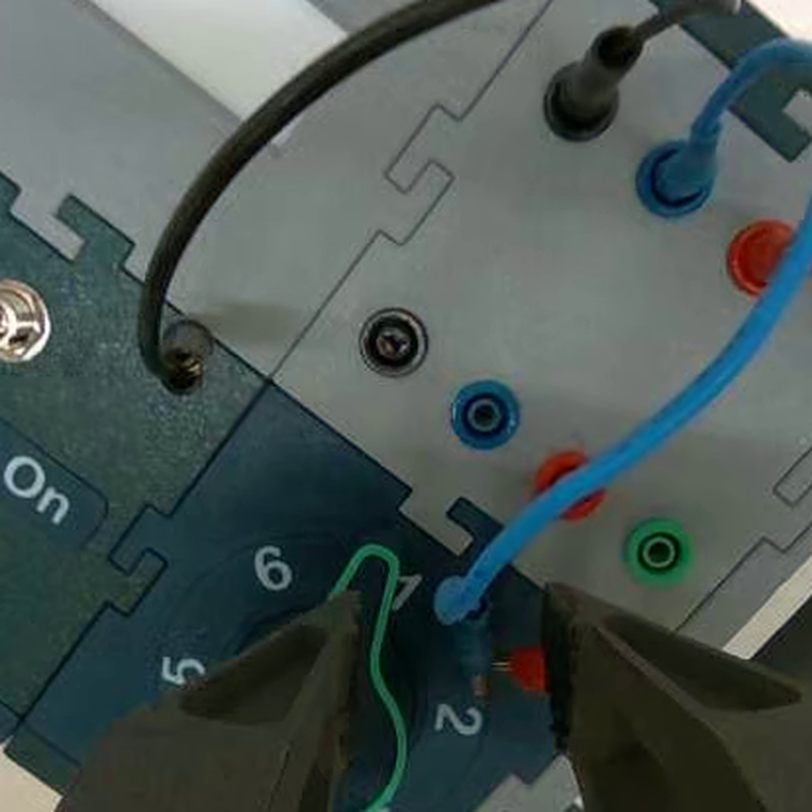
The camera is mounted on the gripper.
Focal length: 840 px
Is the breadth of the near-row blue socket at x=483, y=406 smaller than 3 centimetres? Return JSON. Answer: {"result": true}
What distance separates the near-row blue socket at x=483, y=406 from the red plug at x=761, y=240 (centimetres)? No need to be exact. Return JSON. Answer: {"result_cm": 6}
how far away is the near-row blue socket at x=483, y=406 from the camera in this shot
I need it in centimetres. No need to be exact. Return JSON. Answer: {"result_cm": 17}
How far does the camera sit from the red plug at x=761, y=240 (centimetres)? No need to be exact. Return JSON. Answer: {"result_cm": 16}
